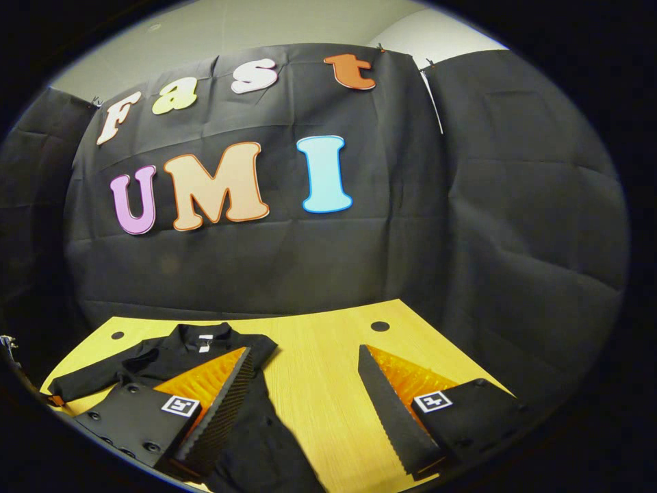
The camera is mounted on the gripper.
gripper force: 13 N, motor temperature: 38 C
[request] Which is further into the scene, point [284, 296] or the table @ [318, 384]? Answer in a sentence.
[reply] I think point [284, 296].
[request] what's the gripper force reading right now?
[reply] the gripper force reads 13 N.
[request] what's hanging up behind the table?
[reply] a big black cloth is hung up behind it, with colorful letters stuck on.
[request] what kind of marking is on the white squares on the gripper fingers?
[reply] black and white square tag patterns
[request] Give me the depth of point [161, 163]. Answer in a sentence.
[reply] It's 63 centimetres away.
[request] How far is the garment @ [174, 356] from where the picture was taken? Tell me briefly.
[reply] About 36 centimetres from the camera.
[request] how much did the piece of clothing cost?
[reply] i can't tell what it cost from a photo.
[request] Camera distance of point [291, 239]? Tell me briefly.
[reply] Estimated at 72 centimetres.
